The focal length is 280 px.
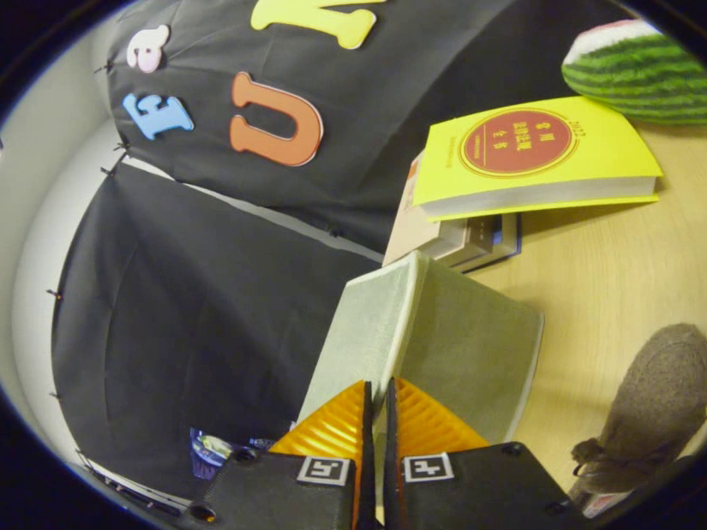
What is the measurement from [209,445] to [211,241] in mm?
905

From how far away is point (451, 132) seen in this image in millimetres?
321

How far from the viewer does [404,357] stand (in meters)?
0.152

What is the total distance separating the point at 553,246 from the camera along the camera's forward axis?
268 mm

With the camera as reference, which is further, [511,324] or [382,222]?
[382,222]

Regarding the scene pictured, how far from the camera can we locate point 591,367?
159 mm

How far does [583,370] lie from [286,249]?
39.68 inches

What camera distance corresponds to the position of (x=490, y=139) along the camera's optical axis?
265mm

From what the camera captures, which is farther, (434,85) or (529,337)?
(434,85)

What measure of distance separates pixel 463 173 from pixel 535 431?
327 mm

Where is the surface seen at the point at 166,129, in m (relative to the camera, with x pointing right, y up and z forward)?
(-0.762, 0.612, 0.766)

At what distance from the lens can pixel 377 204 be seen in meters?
0.832

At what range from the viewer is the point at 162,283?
93.2 centimetres

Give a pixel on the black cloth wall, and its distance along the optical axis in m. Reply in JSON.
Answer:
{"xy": [178, 313], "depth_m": 0.926}

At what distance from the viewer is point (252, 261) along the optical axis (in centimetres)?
101.8

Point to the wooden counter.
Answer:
(641, 279)

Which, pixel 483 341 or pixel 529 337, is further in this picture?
pixel 529 337

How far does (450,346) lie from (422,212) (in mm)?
255

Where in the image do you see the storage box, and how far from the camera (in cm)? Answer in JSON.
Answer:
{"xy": [435, 339], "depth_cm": 16.5}

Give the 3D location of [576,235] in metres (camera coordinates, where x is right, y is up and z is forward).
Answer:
(0.252, 0.039, 0.236)

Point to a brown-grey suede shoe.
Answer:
(654, 407)

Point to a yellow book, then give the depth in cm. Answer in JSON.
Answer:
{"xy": [547, 159], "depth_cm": 20.3}

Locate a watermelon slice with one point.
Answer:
(645, 74)
